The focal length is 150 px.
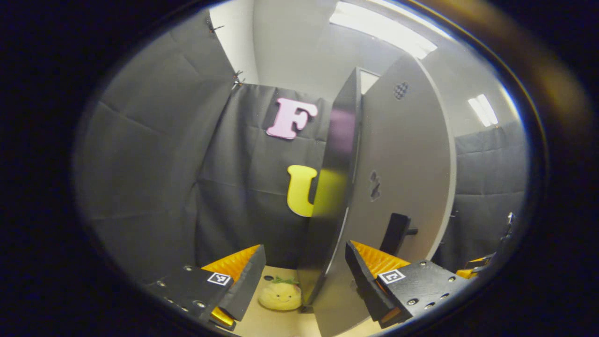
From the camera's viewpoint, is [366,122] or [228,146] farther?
[228,146]

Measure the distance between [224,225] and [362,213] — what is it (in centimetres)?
81.2

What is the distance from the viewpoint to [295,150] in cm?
91.3

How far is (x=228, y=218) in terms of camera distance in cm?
77.7

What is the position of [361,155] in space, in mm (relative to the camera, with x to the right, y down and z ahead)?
(158, -40, 359)

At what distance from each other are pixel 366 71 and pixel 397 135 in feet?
1.360

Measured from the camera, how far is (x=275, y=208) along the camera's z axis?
0.838 meters

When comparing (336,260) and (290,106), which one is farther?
(290,106)

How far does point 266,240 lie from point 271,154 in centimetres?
60.1

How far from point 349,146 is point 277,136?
61.2 centimetres

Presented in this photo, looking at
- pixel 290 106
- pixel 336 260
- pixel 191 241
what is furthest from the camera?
pixel 290 106

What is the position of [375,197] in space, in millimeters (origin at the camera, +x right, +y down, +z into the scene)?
(147, 61, 258)

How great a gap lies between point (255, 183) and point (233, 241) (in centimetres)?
45.0

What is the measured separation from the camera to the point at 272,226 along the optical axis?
82.3cm

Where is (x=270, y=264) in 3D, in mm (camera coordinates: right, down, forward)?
(-193, 718, 796)

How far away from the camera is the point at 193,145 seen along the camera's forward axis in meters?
0.661

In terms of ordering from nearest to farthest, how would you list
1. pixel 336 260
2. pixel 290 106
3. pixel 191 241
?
1. pixel 336 260
2. pixel 191 241
3. pixel 290 106

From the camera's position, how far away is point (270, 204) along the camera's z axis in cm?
83.7

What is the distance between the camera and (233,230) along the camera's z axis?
774mm

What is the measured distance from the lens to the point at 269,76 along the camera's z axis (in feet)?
7.392

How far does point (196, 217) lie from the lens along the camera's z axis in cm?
72.7

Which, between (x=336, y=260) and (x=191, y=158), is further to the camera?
(x=191, y=158)

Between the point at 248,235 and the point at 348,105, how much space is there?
91.6 centimetres
